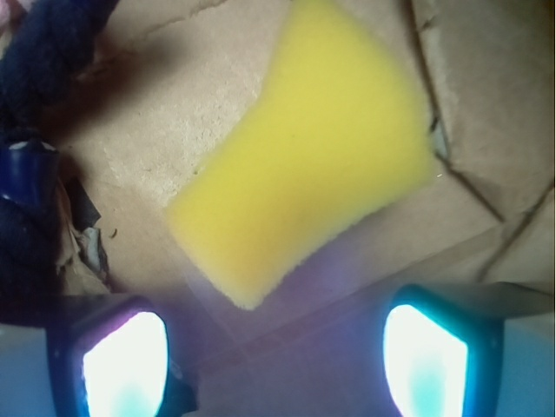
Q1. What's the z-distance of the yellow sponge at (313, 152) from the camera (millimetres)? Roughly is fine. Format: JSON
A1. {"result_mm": 53}

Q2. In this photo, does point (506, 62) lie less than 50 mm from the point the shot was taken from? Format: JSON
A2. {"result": false}

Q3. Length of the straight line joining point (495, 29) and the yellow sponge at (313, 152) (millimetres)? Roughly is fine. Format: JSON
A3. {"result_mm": 73}

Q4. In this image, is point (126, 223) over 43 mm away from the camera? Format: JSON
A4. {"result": true}

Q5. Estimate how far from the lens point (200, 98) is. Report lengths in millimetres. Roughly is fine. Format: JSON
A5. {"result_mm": 78}

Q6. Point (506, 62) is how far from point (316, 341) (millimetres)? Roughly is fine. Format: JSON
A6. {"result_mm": 95}

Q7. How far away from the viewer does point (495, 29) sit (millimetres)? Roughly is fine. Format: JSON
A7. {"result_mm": 72}

